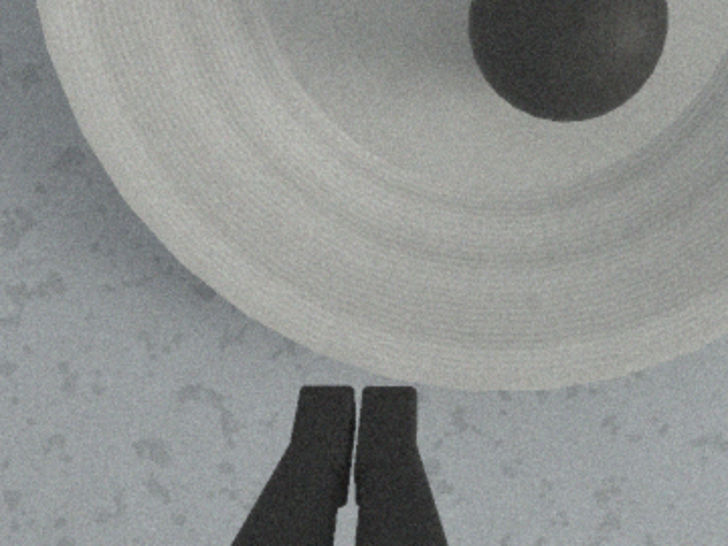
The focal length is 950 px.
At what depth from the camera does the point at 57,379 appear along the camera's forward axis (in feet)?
0.757

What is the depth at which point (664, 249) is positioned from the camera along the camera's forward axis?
20.4cm

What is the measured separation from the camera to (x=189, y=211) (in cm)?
20.3

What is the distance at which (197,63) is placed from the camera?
20.3cm

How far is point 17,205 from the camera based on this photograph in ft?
0.731

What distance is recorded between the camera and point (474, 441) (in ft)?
0.751

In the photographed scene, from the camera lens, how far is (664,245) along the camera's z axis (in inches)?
8.06

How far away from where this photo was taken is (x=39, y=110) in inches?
8.59

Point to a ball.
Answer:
[567,21]
